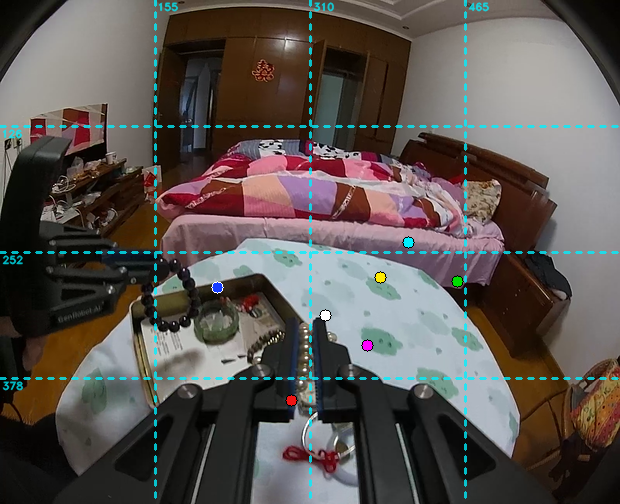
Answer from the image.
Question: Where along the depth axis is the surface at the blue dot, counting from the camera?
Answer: 31.4 centimetres.

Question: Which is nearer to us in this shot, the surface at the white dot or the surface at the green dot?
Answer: The surface at the white dot.

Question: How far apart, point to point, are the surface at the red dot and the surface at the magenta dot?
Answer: 27.0 centimetres.

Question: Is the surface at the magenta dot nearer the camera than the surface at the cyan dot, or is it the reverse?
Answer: The surface at the magenta dot.

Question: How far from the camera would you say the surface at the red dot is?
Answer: 7.1 centimetres.

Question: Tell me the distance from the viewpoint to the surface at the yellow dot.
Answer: 44.7 centimetres.

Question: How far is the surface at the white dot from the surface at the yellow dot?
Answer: 15.9 centimetres.

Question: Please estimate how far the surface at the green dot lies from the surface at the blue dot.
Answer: 137.4 centimetres.

